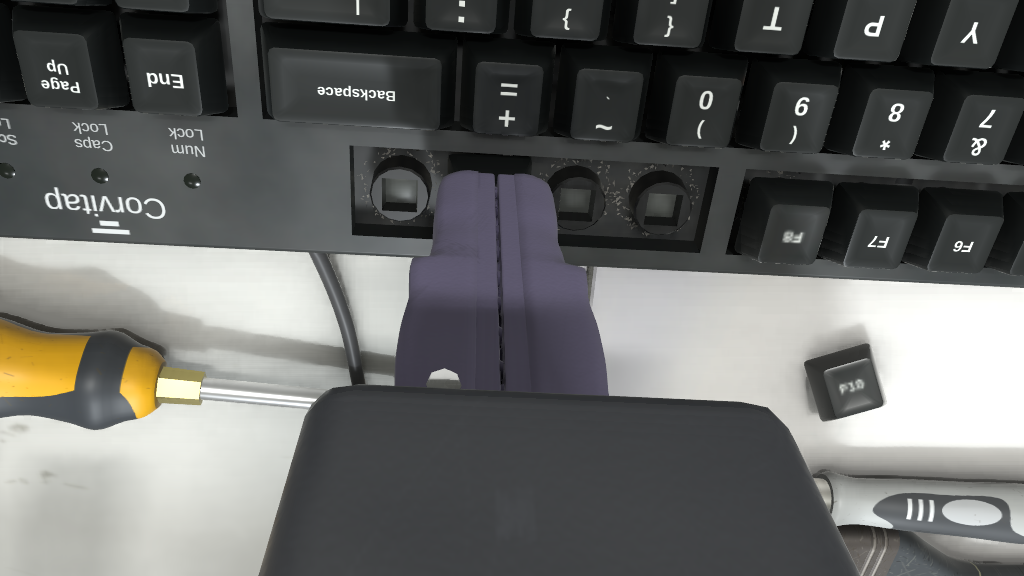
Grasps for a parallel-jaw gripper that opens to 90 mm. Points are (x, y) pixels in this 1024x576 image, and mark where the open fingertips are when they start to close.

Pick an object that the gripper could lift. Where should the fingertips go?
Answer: [[770, 412], [910, 338]]

